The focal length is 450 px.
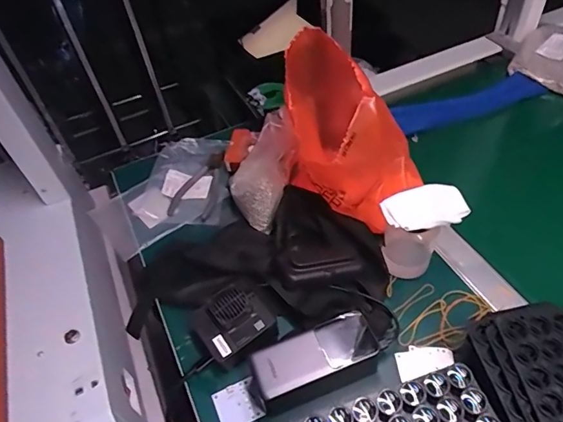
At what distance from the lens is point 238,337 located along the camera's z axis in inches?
19.47

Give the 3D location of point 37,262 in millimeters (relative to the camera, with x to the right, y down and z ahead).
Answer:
(-460, 97, 858)

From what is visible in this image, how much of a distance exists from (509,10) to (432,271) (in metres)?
0.619

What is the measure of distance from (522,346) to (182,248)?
41.2 centimetres

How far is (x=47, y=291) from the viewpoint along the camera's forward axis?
909 millimetres

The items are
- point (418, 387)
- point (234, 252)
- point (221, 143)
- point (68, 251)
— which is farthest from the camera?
point (68, 251)

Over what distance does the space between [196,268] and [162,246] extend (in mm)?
73

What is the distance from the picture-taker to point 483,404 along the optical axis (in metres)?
0.385

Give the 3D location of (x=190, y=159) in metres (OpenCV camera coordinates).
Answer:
(-0.146, -0.084, 0.724)

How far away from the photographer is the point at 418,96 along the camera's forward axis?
0.827 meters

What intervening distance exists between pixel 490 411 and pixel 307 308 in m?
0.200

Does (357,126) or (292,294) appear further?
(292,294)

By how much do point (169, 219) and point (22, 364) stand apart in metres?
0.247

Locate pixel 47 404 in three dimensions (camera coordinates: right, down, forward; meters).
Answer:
(-0.258, 0.214, 0.501)

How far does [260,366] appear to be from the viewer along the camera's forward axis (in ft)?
1.463

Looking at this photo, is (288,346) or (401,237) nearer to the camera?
(288,346)

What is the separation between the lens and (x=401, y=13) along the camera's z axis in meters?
1.712

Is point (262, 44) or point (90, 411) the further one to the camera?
point (262, 44)

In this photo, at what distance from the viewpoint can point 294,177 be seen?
649 mm

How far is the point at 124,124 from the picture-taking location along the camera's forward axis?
65.62 inches

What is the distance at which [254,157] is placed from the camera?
0.606 meters

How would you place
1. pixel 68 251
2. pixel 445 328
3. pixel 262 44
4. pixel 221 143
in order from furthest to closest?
1. pixel 262 44
2. pixel 68 251
3. pixel 221 143
4. pixel 445 328

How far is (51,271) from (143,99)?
3.125 feet
